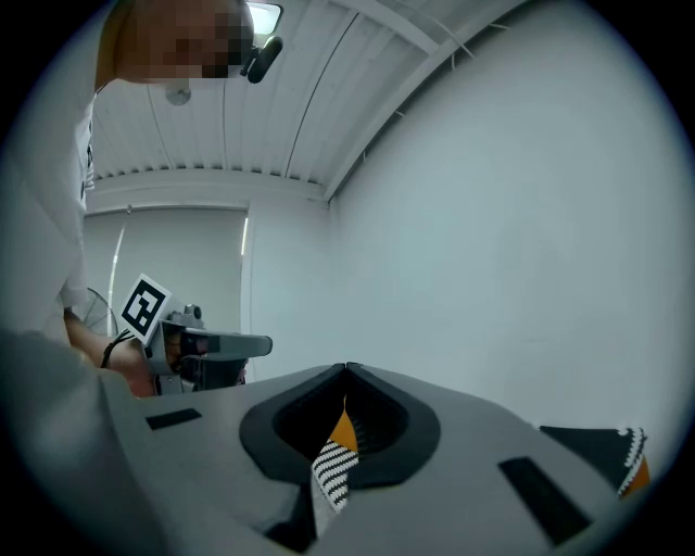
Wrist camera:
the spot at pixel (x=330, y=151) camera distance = 162.3 centimeters
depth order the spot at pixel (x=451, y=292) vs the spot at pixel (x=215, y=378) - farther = the spot at pixel (x=451, y=292)
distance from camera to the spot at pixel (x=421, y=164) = 95.6 centimeters
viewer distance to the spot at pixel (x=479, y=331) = 63.9 centimeters
